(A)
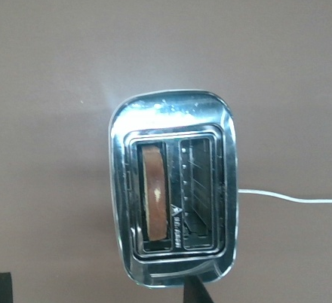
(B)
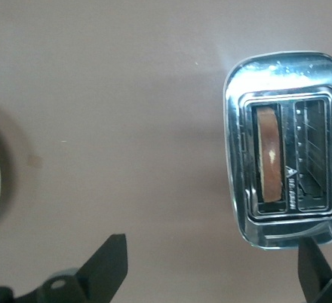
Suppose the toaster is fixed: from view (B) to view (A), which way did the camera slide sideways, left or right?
right
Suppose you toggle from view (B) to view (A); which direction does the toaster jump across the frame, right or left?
left
